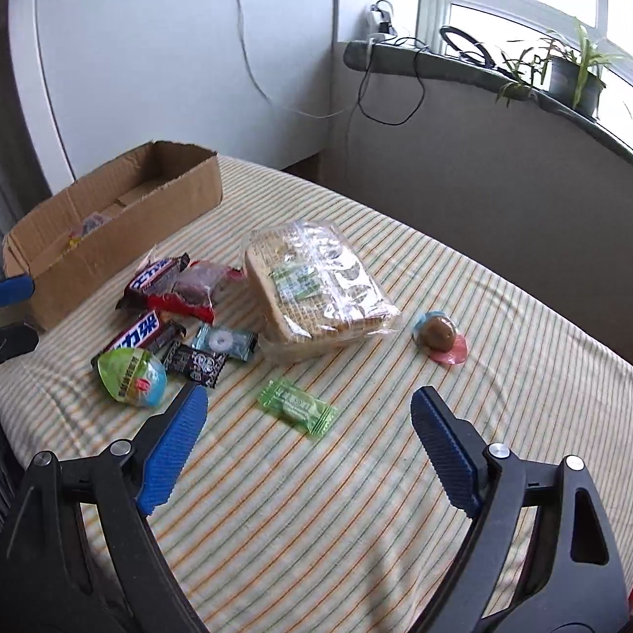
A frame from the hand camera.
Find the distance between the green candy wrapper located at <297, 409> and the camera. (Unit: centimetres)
~18.2 cm
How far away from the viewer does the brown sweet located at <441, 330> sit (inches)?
~8.2 in
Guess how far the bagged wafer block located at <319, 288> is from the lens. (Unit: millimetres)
~204 mm
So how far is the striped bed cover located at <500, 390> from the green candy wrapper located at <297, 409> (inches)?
~6.1 in
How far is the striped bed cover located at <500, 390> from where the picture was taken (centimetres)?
~18.9 cm
